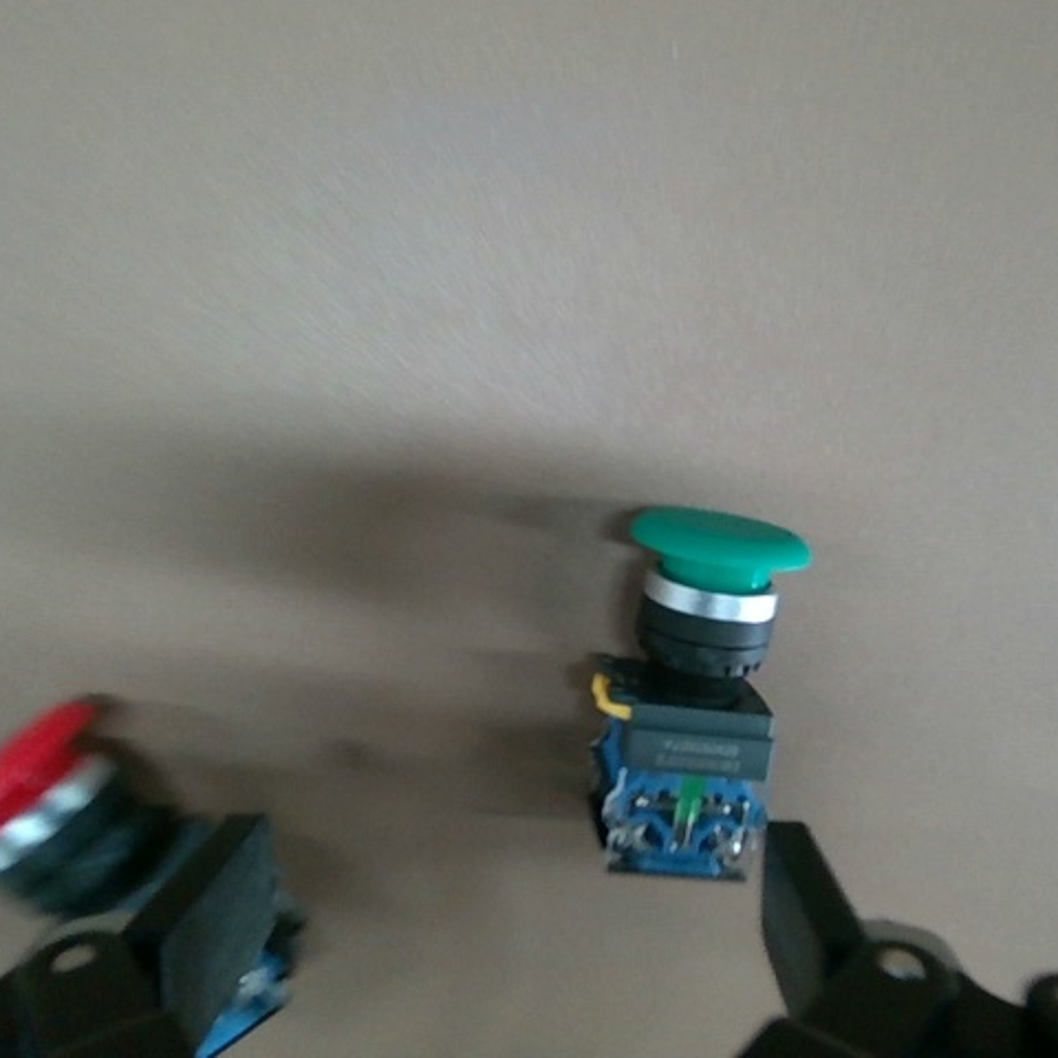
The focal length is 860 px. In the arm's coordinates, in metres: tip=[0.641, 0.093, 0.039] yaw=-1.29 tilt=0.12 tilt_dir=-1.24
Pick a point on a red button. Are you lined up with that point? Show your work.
Red button: pixel (25, 803)
Spot straight below the gripper: (512, 761)
Error right in the picture ≈ -0.097 m
Error up in the picture ≈ 0.008 m, ignoring height (the point only appears below the landing spot because of the viewpoint)
Picture right, in the arm's axes = (cos(yaw), sin(yaw)) = (cos(-1.29), sin(-1.29)) = (0.277, -0.961)
Picture up, in the arm's axes = (-sin(yaw), cos(yaw)) = (0.961, 0.277)
Move = error right × picture right + error up × picture up = -0.097 × (0.277, -0.961) + 0.008 × (0.961, 0.277) = (-0.019, 0.095) m
New position = tip + move = (0.641, 0.093) + (-0.019, 0.095) = (0.622, 0.188) m
Distance to move = √((-0.019)² + 0.095²) = 0.097 m
Lined up (within 0.02 m)? 0.097 ≥ 0.02, so no
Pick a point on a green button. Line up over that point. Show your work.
Green button: pixel (706, 699)
Spot straight below the gripper: (512, 761)
Error right in the picture ≈ 0.042 m
Error up in the picture ≈ 0.020 m
Picture right, in the arm's axes = (cos(yaw), sin(yaw)) = (cos(-1.29), sin(-1.29)) = (0.277, -0.961)
Picture up, in the arm's axes = (-sin(yaw), cos(yaw)) = (0.961, 0.277)
Move = error right × picture right + error up × picture up = 0.042 × (0.277, -0.961) + 0.020 × (0.961, 0.277) = (0.031, -0.035) m
New position = tip + move = (0.641, 0.093) + (0.031, -0.035) = (0.672, 0.058) m
Distance to move = √(0.031² + (-0.035)²) = 0.047 m
Lined up before the move (within 0.02 m)? 0.047 ≥ 0.02, so no
